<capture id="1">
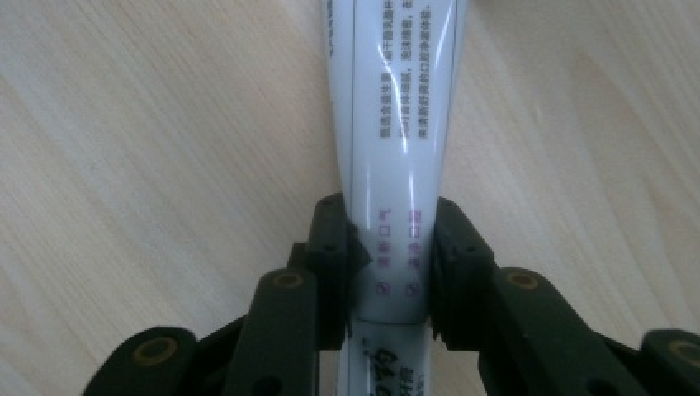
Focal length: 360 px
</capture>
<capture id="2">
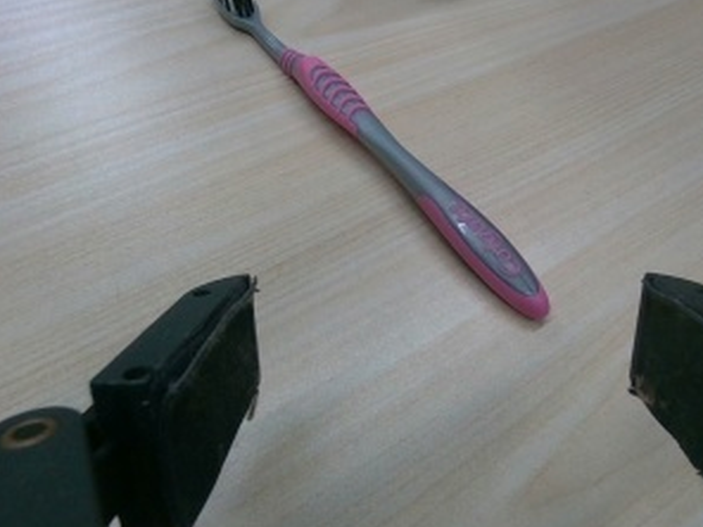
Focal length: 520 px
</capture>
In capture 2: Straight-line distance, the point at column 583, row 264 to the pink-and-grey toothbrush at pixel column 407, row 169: 58 millimetres.
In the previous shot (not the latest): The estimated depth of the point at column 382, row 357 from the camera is 89 millimetres.
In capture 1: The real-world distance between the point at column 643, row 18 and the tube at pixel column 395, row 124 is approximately 93 millimetres.
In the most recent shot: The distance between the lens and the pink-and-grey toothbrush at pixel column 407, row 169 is 152 millimetres.
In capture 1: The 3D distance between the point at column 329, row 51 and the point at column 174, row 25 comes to 53 millimetres.
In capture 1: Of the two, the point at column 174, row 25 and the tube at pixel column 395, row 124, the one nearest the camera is the tube at pixel column 395, row 124.
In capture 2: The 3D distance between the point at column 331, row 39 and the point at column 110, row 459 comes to 176 millimetres.
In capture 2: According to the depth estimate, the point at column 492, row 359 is 126 millimetres from the camera.
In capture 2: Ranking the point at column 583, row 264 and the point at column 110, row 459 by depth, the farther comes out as the point at column 583, row 264.
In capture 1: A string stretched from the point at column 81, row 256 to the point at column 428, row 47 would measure 117 millimetres.
